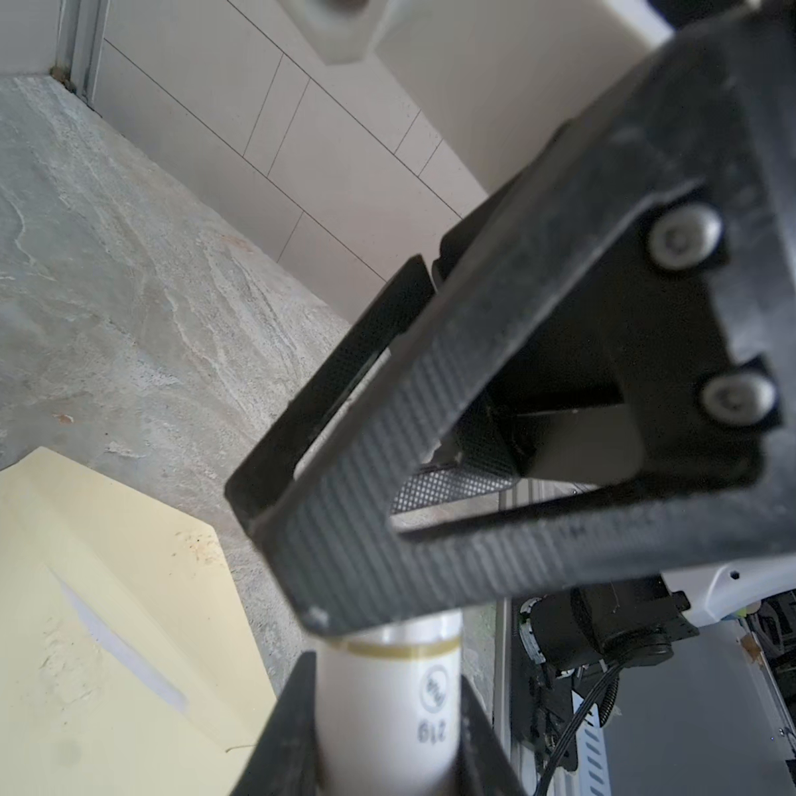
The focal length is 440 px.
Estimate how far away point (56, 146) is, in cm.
46.1
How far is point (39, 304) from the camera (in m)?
0.351
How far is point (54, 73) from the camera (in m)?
0.552
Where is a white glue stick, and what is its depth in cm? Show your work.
Location: (410, 758)
Endpoints: (315, 703), (459, 703)
Span in pixels = 459 - 315 = 144 px
Real span: about 2.3 cm
Distance from the camera = focal length * real span / span in pixels = 440 * 2.3 / 144 = 7.0 cm
